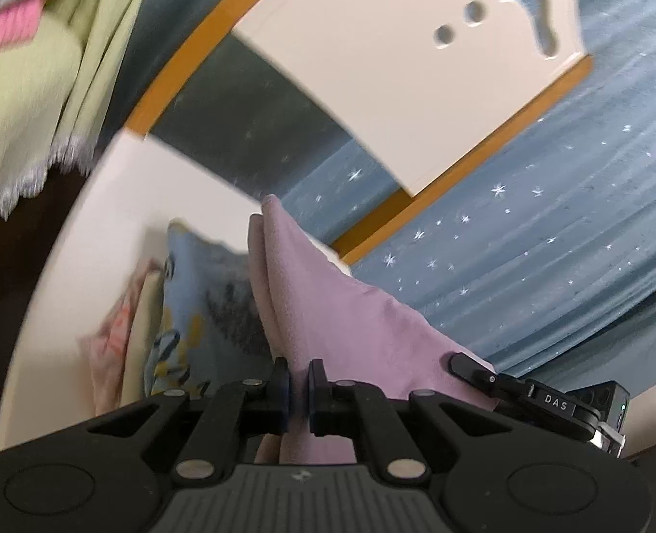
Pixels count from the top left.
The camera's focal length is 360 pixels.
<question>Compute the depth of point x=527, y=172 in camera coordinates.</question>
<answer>78.5 centimeters</answer>
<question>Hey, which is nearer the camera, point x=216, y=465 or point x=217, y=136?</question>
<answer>point x=216, y=465</answer>
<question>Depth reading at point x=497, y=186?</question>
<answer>81.5 centimeters</answer>
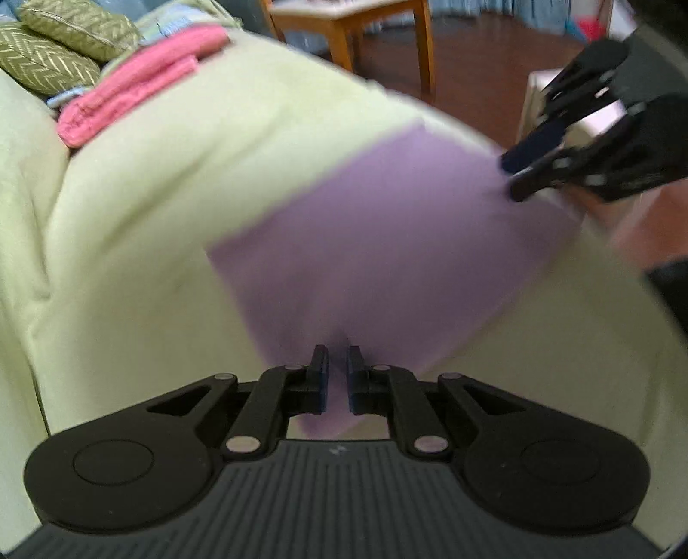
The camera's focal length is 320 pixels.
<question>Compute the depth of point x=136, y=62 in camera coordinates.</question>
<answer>48.2 centimeters</answer>
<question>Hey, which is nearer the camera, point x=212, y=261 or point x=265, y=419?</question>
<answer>point x=265, y=419</answer>
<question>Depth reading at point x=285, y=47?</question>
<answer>48.3 centimeters</answer>
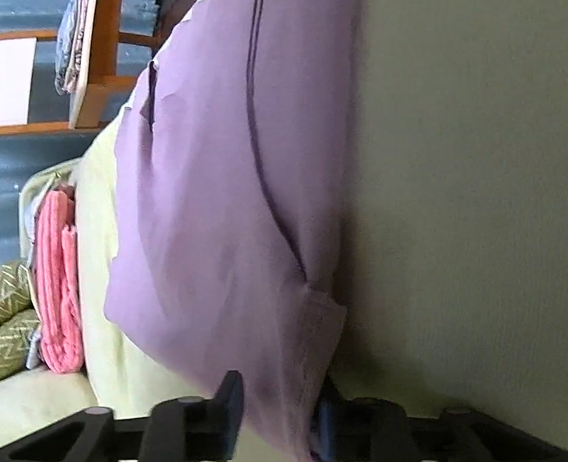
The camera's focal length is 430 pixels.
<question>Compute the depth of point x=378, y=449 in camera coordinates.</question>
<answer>7.2 centimeters</answer>
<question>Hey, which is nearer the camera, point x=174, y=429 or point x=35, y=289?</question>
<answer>point x=174, y=429</answer>
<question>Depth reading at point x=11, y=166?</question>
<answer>133.5 centimeters</answer>
